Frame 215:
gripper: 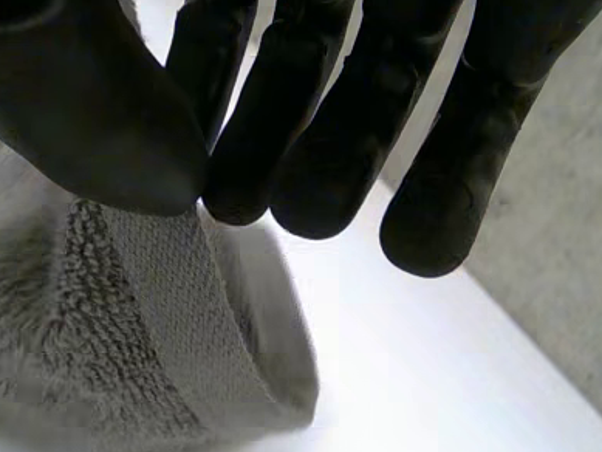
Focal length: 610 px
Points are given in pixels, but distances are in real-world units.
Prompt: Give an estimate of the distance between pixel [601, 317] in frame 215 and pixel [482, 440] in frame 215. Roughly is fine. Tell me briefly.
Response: Looks like 0.29 meters.

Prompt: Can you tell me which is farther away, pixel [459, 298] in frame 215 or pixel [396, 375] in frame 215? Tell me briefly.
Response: The farther one is pixel [459, 298] in frame 215.

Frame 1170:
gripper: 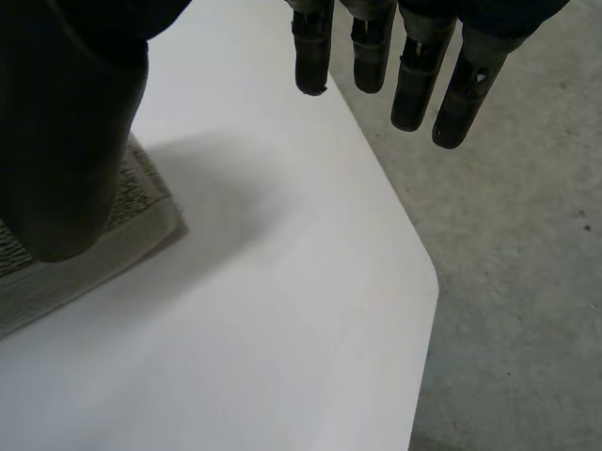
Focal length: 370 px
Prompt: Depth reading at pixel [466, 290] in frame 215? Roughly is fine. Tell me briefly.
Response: 0.63 meters from the camera.

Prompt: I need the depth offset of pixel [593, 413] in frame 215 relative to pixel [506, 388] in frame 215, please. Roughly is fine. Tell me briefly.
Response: 0.11 meters behind.

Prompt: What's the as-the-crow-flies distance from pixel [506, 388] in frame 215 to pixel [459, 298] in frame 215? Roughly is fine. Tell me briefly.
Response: Roughly 0.12 meters.

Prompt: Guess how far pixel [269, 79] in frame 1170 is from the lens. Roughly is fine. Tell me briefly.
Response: That's 0.40 meters.

